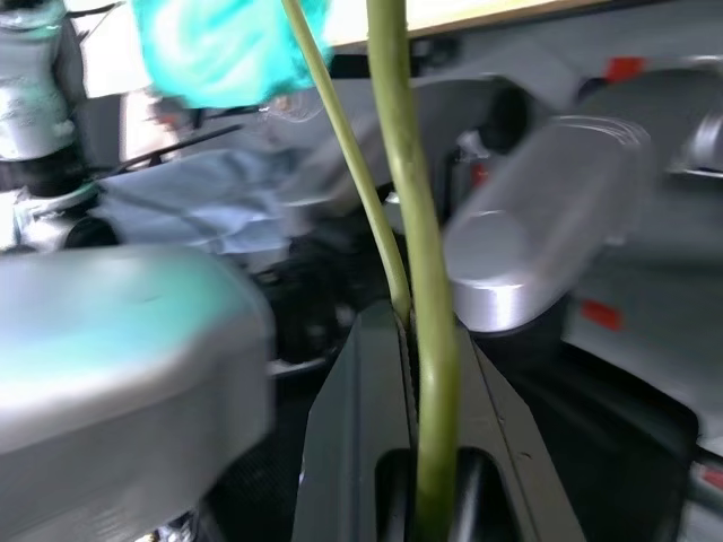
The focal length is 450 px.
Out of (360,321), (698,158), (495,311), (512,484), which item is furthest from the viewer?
(698,158)

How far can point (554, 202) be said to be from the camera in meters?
0.29

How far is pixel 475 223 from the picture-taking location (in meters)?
0.29

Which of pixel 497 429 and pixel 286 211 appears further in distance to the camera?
pixel 286 211

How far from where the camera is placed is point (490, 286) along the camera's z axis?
0.27 meters

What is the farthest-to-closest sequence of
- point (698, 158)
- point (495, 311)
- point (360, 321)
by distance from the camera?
point (698, 158)
point (495, 311)
point (360, 321)

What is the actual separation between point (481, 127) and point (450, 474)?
0.62m

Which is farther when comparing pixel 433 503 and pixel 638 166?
pixel 638 166

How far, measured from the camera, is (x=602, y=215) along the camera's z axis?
30.4cm

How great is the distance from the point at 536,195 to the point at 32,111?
1.294ft

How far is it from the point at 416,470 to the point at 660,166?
367 millimetres

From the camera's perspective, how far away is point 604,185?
0.996 feet

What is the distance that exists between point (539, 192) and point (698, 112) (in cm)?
19.9

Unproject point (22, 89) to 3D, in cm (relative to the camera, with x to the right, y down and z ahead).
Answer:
(-26.4, -14.2, 34.4)

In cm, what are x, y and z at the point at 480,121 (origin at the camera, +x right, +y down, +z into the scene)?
(16.6, -20.6, 60.9)

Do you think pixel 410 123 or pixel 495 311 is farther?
pixel 495 311

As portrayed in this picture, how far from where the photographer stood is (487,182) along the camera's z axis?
324mm

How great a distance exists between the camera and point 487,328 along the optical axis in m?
0.29

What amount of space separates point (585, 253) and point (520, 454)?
0.27 meters

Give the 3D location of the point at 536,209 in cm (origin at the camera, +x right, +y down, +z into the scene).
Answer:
(11.5, -4.0, 28.9)

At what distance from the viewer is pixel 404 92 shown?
0.07 m

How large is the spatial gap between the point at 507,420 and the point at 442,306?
0.02 m

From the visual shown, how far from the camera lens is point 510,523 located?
0.06 meters
